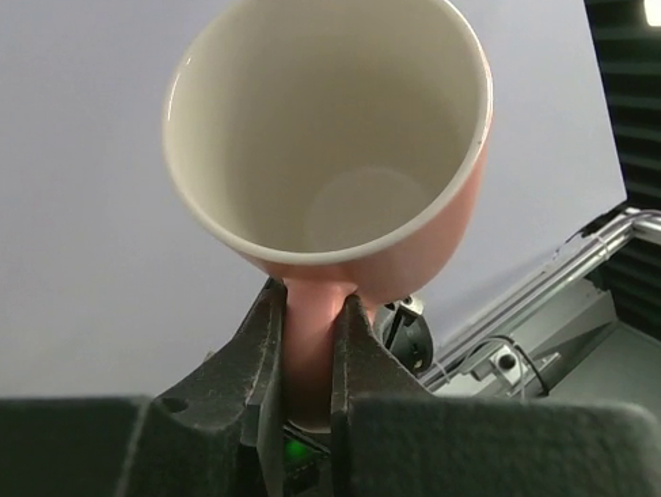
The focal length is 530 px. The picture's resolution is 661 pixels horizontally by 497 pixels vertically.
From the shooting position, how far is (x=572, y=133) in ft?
2.525

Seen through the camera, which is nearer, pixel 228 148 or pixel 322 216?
pixel 228 148

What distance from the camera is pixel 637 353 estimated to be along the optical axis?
335.4 cm

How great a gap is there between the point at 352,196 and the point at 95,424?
0.559 ft

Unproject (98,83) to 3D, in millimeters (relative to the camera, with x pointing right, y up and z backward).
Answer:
(-243, 173, -554)

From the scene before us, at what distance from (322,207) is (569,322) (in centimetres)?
370.2

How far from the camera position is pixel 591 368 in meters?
3.428

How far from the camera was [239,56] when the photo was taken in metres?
0.151

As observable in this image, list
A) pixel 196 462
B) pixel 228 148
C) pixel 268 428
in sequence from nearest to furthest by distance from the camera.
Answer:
pixel 196 462 → pixel 268 428 → pixel 228 148

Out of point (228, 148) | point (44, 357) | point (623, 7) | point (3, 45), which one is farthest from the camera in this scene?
point (623, 7)

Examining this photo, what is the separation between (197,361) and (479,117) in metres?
0.633

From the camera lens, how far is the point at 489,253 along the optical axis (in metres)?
0.786

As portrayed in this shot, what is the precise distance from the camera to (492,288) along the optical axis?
2.660ft

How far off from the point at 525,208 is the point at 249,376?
76.2 centimetres

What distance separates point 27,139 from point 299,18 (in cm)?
50.3

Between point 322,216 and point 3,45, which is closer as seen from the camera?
point 322,216

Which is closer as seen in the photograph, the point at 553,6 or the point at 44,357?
the point at 44,357

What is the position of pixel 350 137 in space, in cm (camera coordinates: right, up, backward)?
(0.7, 4.0, -19.1)

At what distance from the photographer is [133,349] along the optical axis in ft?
2.155

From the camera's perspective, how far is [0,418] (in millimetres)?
35

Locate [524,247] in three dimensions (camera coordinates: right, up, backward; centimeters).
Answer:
(29.6, 0.1, -80.6)

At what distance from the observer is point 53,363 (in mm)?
627

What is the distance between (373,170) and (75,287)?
0.518 m
